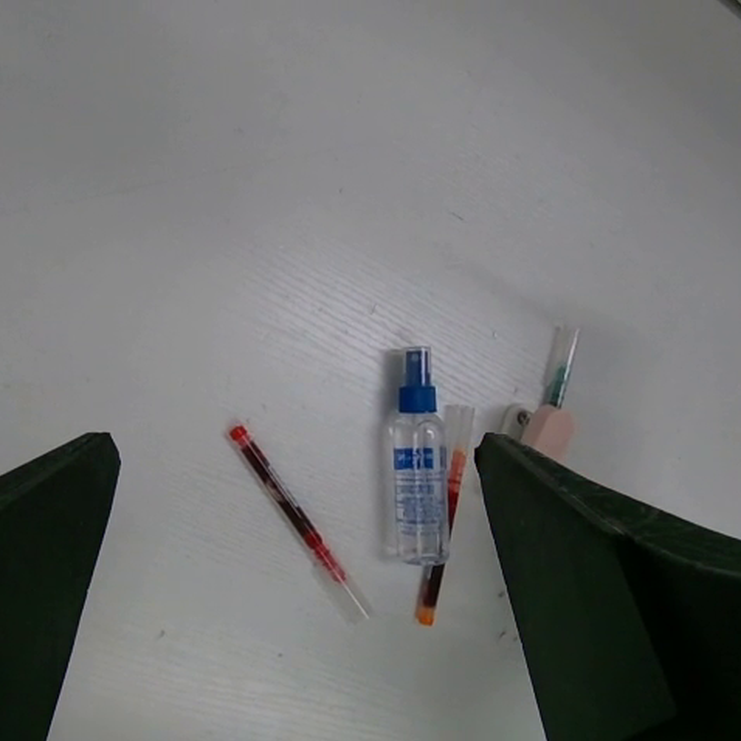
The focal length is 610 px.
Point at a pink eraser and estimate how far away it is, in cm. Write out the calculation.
Position in the image: (549, 433)
Opposite edges: (531, 420), (570, 440)
Apparent size = √((570 - 531)² + (440 - 420)²) = 44 px
Real size ≈ 2.6 cm
Distance from the camera = focal length · real size / apparent size = 610 · 2.6 / 44 = 36.0 cm
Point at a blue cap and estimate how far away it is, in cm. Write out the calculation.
Position in the image: (417, 394)
Opposite edges: (417, 348), (417, 413)
Apparent size = 413 - 348 = 65 px
Real size ≈ 3.9 cm
Distance from the camera = focal length · real size / apparent size = 610 · 3.9 / 65 = 36.6 cm
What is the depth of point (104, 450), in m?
0.142
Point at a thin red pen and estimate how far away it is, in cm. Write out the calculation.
Position in the image: (341, 586)
Opposite edges: (235, 425), (363, 617)
Apparent size = √((363 - 235)² + (617 - 425)²) = 231 px
Real size ≈ 14.4 cm
Distance from the camera = focal length · real size / apparent size = 610 · 14.4 / 231 = 38.0 cm
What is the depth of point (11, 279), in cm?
31.8
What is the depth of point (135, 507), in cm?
33.5
